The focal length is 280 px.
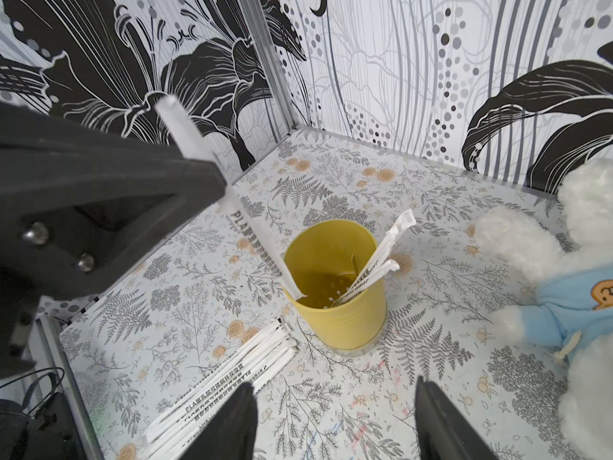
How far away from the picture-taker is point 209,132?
74.4 cm

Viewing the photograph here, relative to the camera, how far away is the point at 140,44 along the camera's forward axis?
1.946ft

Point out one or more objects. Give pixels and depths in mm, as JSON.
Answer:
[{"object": "mustard-yellow cylindrical cup", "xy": [344, 320], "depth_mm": 291}]

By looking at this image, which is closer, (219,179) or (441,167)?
(219,179)

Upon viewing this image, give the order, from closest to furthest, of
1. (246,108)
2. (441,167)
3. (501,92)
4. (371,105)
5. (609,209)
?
(609,209)
(501,92)
(441,167)
(371,105)
(246,108)

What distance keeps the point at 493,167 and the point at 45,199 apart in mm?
621

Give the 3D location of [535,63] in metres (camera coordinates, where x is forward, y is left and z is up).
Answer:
(0.380, -0.338, 0.228)

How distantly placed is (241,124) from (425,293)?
636 millimetres

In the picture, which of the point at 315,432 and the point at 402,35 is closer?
the point at 315,432

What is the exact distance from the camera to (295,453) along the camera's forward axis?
0.342 metres

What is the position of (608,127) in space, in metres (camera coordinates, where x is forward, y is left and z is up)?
(0.359, -0.435, 0.138)

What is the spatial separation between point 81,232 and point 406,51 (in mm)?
570

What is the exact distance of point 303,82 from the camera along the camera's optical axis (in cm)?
75.5

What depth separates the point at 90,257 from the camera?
124mm

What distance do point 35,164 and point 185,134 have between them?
4.4 cm

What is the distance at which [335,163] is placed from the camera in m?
0.676

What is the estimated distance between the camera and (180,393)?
17.36 inches

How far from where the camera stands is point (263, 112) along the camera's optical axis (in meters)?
0.829
